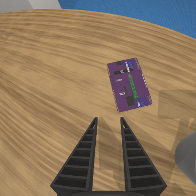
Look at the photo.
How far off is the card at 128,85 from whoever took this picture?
It's roughly 20.4 cm from the lens.
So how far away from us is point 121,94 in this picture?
Roughly 20.1 cm.
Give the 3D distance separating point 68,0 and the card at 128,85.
About 226.6 cm.
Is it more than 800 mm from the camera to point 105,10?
yes
